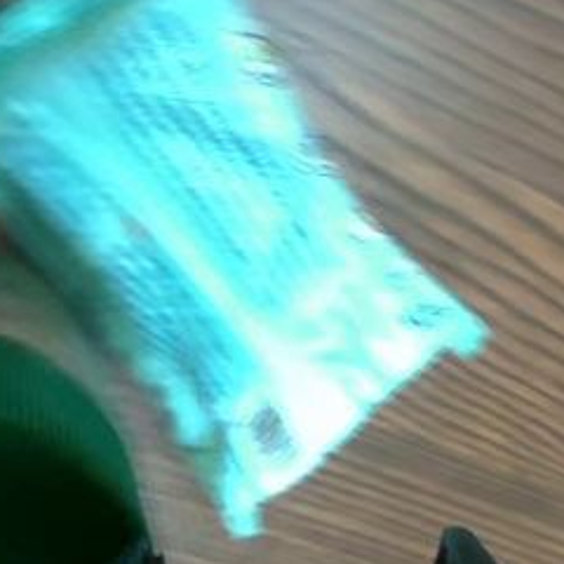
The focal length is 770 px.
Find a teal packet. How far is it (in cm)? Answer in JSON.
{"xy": [99, 118], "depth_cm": 15.5}
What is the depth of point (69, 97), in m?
0.15
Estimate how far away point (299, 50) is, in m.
0.17
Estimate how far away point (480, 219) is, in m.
0.20
